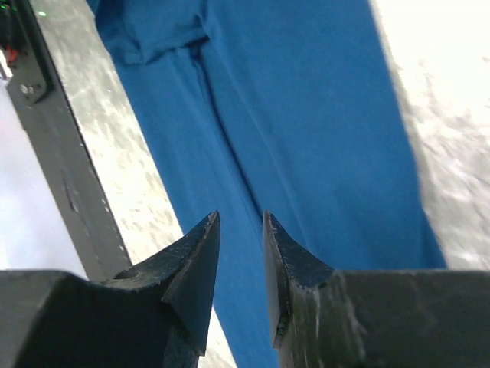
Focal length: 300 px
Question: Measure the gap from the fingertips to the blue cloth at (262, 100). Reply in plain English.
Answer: Close to 4.1 in.

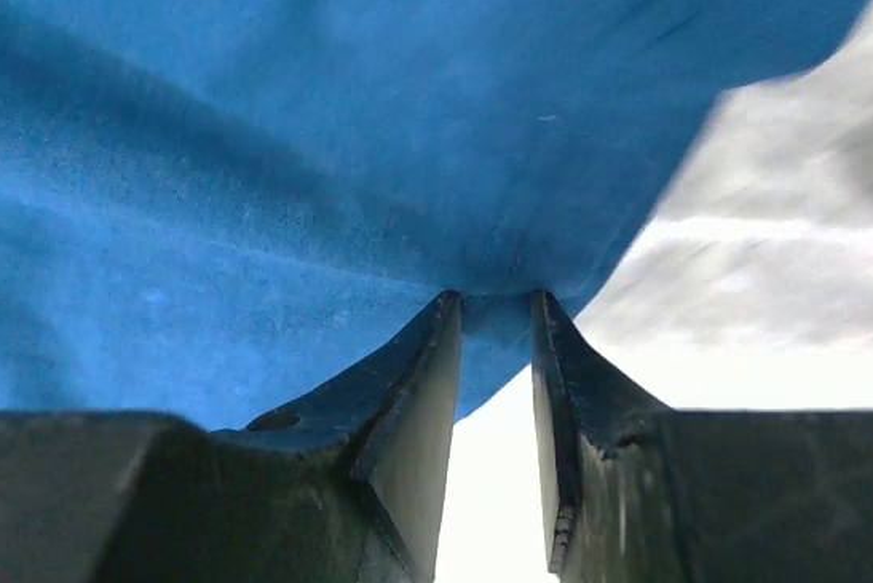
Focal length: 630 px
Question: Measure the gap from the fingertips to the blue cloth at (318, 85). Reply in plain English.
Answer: Close to 2.5 in.

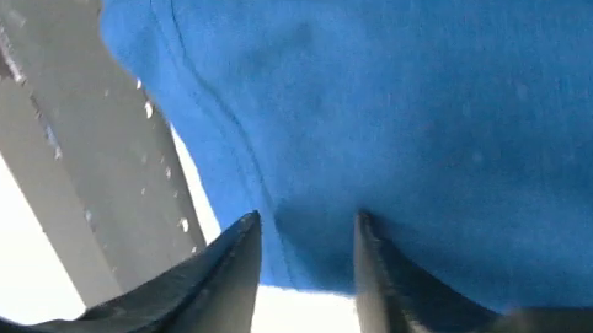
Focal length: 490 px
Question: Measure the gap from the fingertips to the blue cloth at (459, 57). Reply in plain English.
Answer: Close to 2.8 in.

